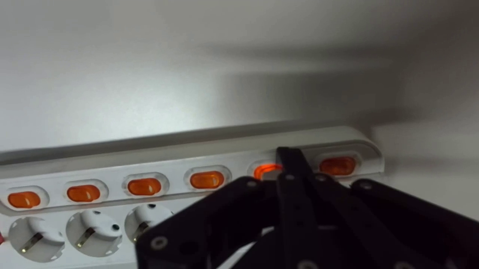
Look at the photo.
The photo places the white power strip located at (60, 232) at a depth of 21.1 cm.
